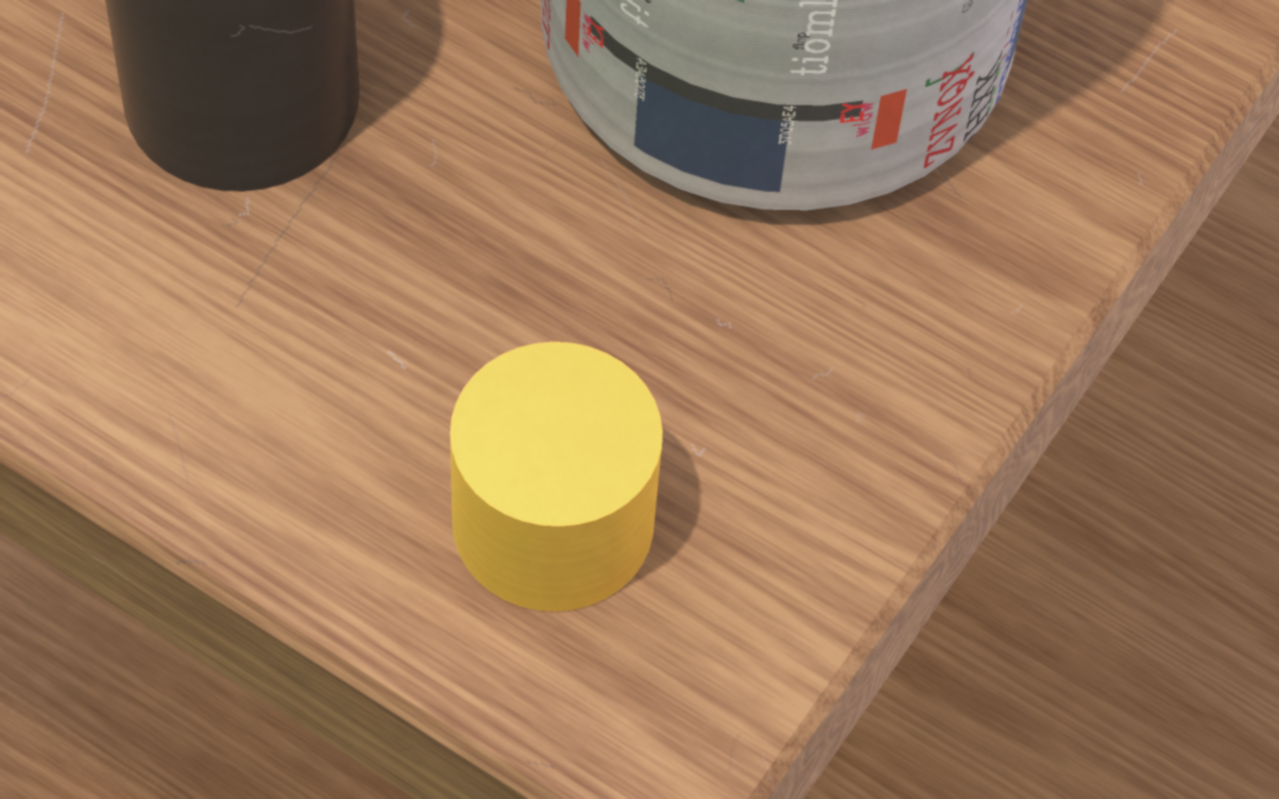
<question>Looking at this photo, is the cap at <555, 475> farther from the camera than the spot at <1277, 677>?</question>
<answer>no</answer>
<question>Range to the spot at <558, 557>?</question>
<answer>Estimated at 0.427 m.</answer>
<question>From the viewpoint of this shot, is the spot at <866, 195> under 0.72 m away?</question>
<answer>yes</answer>
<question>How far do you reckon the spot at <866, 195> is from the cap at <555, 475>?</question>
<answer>0.077 m</answer>
